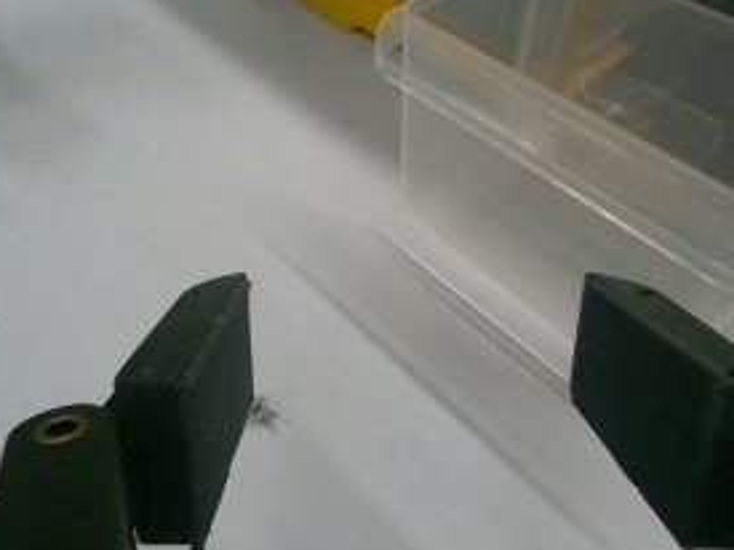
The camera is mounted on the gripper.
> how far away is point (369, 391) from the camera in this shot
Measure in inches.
8.0
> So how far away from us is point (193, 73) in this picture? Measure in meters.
0.319
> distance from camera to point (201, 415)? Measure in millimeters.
73
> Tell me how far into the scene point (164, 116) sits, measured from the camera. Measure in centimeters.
29.6
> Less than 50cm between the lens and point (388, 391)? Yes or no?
yes
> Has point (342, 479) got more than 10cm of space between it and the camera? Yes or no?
yes
